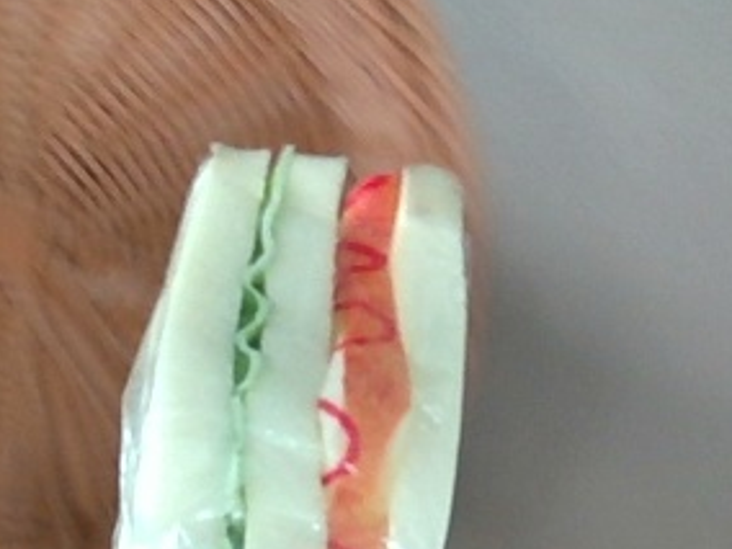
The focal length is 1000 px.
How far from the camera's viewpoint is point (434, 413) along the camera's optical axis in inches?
5.61

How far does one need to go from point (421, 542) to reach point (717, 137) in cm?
23.0

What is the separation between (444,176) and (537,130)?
0.165 metres

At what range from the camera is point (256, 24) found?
312mm

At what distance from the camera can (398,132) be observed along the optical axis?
0.918ft

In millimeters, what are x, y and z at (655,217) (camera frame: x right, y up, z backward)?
(93, 17, -330)

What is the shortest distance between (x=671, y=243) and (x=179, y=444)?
0.776 ft

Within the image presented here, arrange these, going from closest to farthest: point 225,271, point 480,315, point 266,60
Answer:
point 225,271
point 266,60
point 480,315

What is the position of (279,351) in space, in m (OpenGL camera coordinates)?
(-0.012, -0.011, -0.142)

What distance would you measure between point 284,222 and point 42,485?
227 mm

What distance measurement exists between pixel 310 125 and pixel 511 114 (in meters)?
0.064

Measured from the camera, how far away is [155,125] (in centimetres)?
32.0

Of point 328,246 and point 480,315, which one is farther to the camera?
point 480,315

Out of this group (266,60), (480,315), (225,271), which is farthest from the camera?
(480,315)

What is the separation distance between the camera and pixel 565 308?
1.101 feet

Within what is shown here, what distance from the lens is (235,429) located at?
13.5 cm

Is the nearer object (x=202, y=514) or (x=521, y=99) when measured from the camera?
(x=202, y=514)

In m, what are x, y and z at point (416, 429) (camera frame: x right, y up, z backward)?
(0.007, -0.022, -0.141)

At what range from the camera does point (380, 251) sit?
15.7cm

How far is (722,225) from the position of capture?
0.329 meters

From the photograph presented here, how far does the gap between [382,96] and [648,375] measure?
13.5 centimetres

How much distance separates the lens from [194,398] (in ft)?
0.445

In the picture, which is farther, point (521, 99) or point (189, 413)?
point (521, 99)
